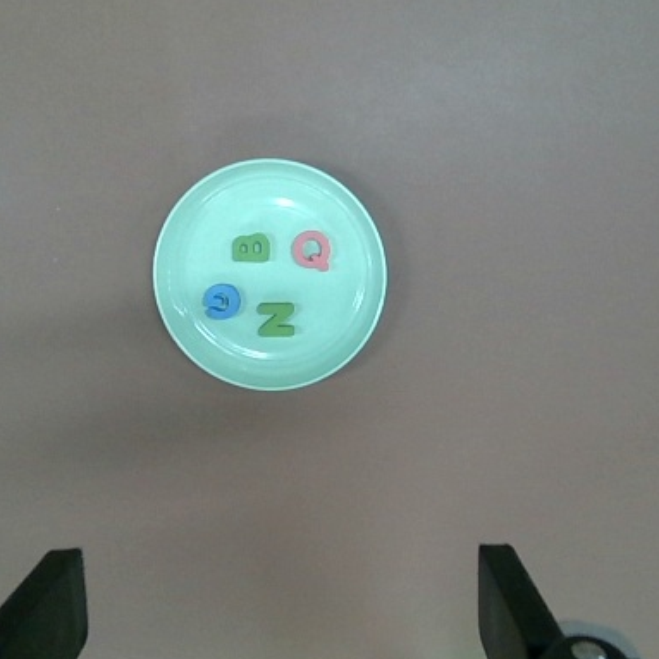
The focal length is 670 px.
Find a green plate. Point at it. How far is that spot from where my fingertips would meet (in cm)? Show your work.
Where the fingertips would meet: pixel (281, 558), depth: about 16.4 cm
Green plate: pixel (270, 262), depth: about 58.4 cm
Forward = object depth - fingertip depth = 58.4 - 16.4 = 42.0 cm
Right of the fingertips: about -3.7 cm
Down from the fingertips: about -10.7 cm
Distance = sqrt(forward^2 + right^2 + down^2) = sqrt(42.0^2 + (-3.7)^2 + (-10.7)^2) = 43.5 cm
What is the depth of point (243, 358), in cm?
59.3
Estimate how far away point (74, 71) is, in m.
0.559
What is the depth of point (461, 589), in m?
0.649
